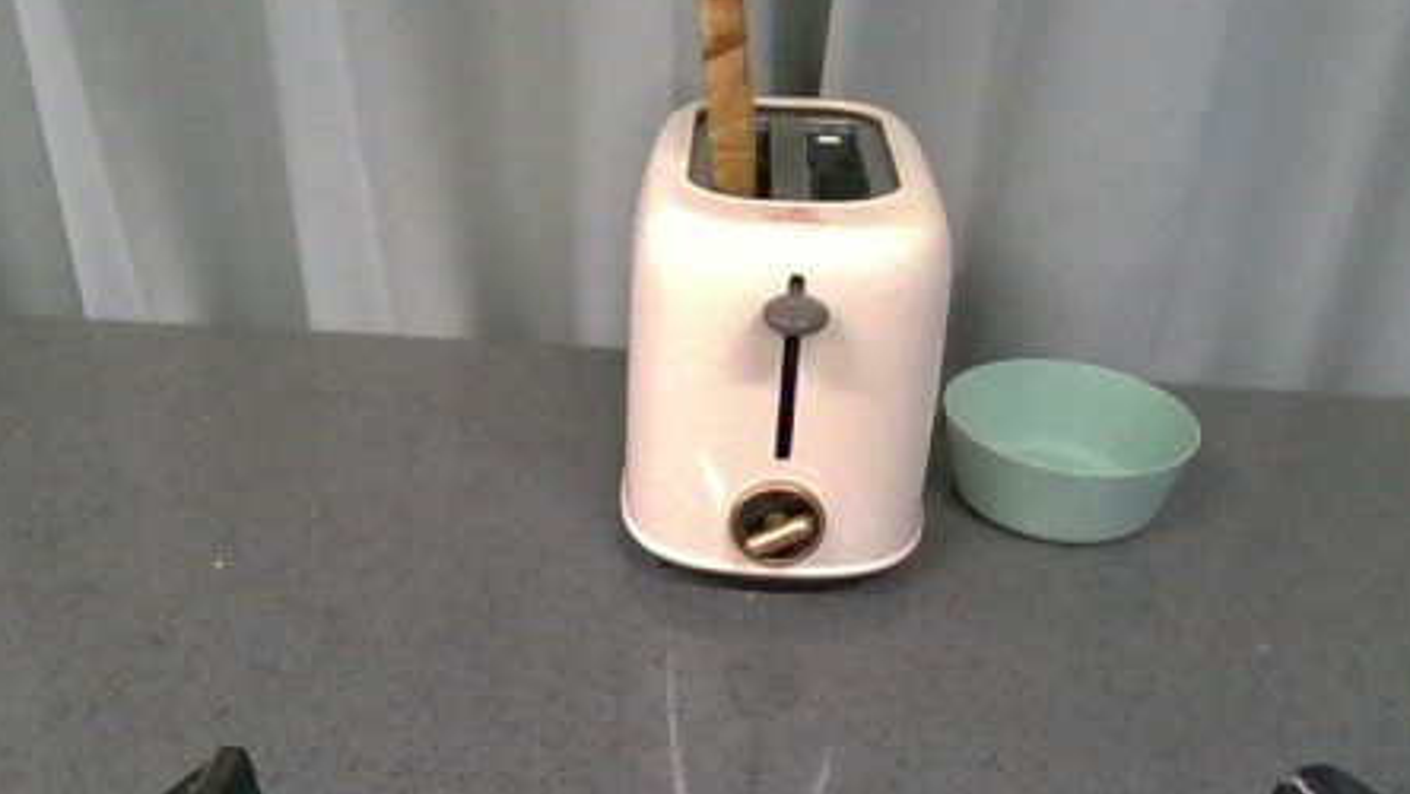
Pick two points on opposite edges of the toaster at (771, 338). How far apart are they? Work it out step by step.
Actual span ≈ 12.4 cm
Opposite edges: (629, 333), (940, 345)
Span in pixels = √((940 − 629)² + (345 − 333)²) = 311 px
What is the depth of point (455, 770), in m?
0.46
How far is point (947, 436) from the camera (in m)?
0.67
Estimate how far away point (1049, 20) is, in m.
0.66
